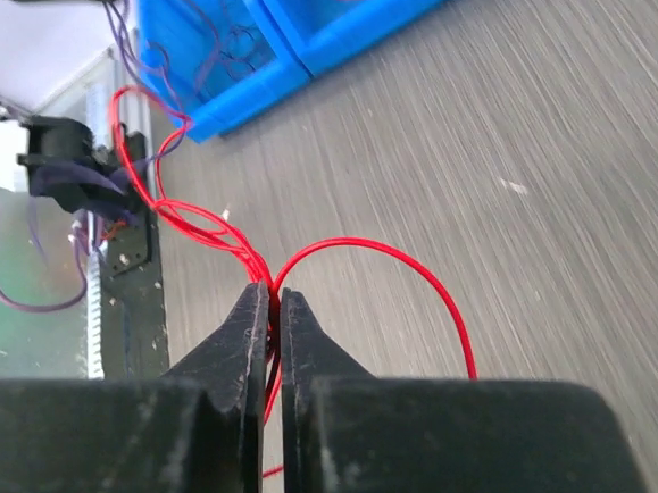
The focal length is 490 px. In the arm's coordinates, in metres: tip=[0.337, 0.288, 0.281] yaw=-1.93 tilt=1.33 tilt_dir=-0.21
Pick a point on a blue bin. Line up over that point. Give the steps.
Blue bin: pixel (226, 100)
Where the gripper would land: (461, 389)
Offset right in the picture ≈ -0.189 m
Offset up in the picture ≈ 0.300 m
Picture right, in the arm's axes = (cos(yaw), sin(yaw)) = (cos(-1.93), sin(-1.93)) = (-0.352, -0.936)
Picture up, in the arm's axes = (-sin(yaw), cos(yaw)) = (0.936, -0.352)
Move = offset right · picture right + offset up · picture up = -0.189 · (-0.352, -0.936) + 0.300 · (0.936, -0.352) = (0.347, 0.071) m
Goal = tip + move = (0.337, 0.288) + (0.347, 0.071) = (0.684, 0.359) m
Length of the move = √(0.347² + 0.071²) = 0.354 m
Already lined up (within 0.02 m)? 0.354 ≥ 0.02, so no
